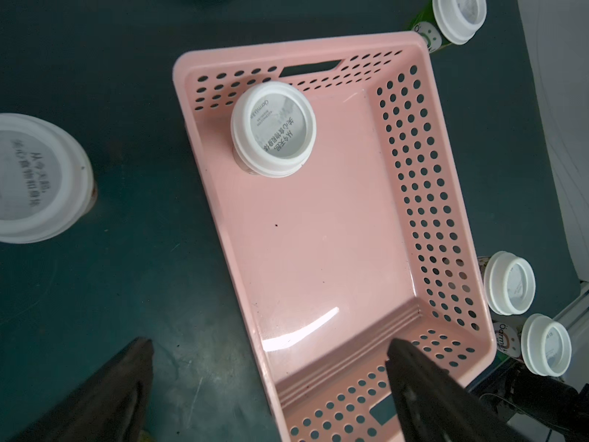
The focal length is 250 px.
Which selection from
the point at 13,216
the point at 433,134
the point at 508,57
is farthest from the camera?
the point at 508,57

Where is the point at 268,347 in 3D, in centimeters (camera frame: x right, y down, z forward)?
(-2.9, 12.6, 26.5)

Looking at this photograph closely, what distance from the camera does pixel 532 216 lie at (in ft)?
1.607

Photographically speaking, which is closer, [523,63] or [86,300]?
[86,300]

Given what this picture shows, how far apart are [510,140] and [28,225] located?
637 millimetres

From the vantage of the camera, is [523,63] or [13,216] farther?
[523,63]

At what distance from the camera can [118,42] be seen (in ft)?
0.679

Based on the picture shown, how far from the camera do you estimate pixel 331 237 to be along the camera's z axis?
0.300m

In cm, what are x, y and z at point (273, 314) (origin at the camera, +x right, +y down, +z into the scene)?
(-2.4, 9.3, 26.7)

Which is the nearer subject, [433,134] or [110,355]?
[110,355]

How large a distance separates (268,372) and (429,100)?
282 mm

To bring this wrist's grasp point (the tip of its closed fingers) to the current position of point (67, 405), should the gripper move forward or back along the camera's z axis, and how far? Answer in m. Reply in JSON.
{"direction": "back", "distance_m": 0.036}

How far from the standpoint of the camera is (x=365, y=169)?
322 millimetres

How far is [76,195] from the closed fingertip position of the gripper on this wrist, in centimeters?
14.7

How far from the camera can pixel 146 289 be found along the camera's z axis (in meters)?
0.217

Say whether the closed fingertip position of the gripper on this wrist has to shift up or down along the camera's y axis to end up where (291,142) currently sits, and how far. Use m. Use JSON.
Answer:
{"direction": "up", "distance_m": 0.107}

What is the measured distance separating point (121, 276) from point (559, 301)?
73.3cm

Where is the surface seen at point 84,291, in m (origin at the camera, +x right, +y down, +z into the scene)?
(-0.180, 0.057, 0.197)

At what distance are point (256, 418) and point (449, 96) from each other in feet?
1.582

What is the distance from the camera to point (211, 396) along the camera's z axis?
0.242m

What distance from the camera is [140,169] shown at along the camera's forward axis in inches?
8.47

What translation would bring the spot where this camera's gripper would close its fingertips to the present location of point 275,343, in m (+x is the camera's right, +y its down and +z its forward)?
(-0.013, 0.075, 0.172)

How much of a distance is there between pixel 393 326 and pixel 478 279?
11.2 cm

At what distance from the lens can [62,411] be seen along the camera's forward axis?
5.8cm

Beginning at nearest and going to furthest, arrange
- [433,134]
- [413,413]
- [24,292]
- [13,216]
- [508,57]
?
[413,413]
[13,216]
[24,292]
[433,134]
[508,57]

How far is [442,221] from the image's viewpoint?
11.64 inches

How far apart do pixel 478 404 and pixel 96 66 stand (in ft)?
1.021
